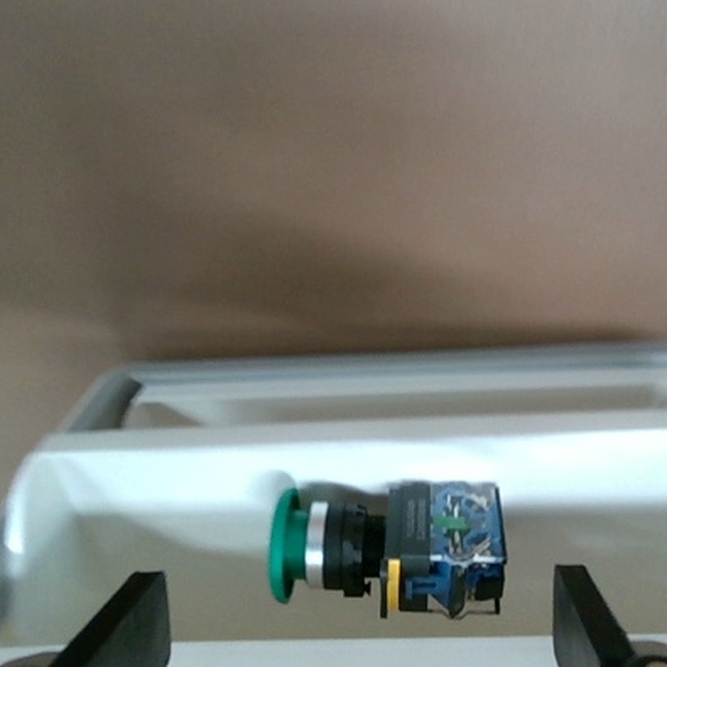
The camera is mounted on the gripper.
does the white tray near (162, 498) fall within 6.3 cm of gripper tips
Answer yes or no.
no
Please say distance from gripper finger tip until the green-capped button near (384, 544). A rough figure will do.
5 cm, roughly.
